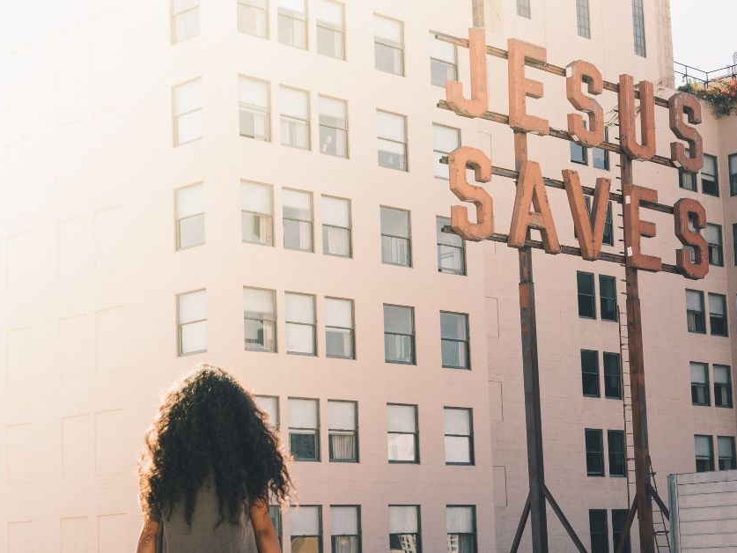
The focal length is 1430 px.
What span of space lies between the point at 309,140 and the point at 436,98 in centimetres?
617

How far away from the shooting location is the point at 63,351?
4581 cm

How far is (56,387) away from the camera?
45847 millimetres

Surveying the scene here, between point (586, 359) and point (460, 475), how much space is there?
8.90m

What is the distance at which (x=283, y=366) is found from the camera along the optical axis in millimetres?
42146

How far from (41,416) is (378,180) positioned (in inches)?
518

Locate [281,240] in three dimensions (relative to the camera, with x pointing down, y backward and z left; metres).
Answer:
(-1.06, -42.71, 2.59)

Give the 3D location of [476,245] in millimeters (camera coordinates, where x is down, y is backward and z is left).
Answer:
(-1072, -49024, -3714)

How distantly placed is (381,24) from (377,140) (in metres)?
4.00

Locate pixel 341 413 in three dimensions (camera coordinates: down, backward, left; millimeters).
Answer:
(4174, -43713, 831)

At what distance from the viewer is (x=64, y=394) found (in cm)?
4543

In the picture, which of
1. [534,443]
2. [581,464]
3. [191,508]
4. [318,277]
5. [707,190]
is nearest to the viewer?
[191,508]

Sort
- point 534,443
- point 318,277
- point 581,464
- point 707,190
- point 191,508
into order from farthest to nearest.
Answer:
1. point 707,190
2. point 581,464
3. point 318,277
4. point 534,443
5. point 191,508

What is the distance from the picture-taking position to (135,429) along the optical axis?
4283 cm

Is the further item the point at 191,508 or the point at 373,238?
the point at 373,238

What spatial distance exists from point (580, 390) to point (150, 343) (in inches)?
687

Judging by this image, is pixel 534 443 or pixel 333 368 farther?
pixel 333 368

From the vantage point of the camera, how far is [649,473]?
37.3 meters

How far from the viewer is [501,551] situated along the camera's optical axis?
48714mm

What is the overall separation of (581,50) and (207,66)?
19.2 meters

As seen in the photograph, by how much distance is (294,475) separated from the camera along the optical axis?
1651 inches

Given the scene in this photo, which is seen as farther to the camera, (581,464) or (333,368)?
(581,464)

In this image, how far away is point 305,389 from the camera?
42.7 m
